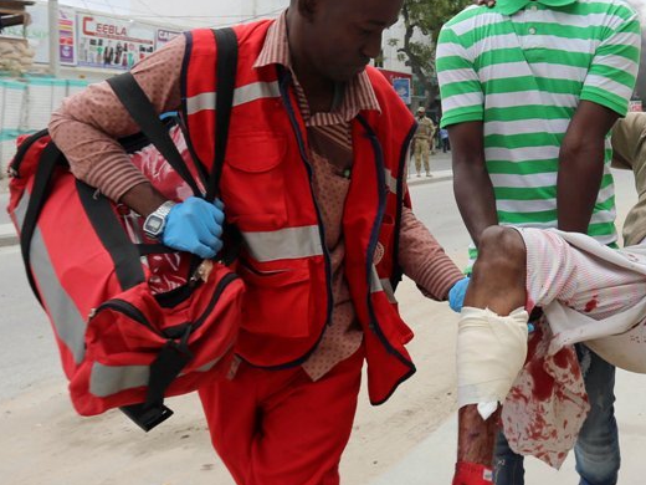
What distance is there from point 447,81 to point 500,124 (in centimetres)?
21

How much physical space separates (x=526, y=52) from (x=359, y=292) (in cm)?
83

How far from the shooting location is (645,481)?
320cm

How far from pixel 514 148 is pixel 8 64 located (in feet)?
72.6

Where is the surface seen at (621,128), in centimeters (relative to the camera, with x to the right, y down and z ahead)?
(92, -35, 259)

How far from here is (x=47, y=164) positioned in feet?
6.19

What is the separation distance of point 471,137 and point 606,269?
1.97 ft

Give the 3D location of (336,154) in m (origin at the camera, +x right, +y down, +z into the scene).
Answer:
(0.03, -0.20, 1.99)

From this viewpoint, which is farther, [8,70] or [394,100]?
[8,70]

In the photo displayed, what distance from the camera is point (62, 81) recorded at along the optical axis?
1971 cm

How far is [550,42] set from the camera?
2283 mm

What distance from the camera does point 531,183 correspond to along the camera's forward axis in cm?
231

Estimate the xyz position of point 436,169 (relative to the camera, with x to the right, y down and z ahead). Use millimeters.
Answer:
(3643, -2323, 27126)

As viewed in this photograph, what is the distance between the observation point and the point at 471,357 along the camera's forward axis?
5.31ft

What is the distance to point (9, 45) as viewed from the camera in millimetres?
22249

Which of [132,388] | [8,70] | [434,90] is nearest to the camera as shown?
[132,388]

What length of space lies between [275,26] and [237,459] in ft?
3.31

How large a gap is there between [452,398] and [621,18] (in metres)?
2.63

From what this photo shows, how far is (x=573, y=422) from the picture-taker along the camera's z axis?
207 cm

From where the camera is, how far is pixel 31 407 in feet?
15.0

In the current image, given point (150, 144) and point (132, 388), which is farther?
point (150, 144)

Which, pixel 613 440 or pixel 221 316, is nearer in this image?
pixel 221 316

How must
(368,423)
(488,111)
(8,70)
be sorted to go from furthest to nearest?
(8,70)
(368,423)
(488,111)
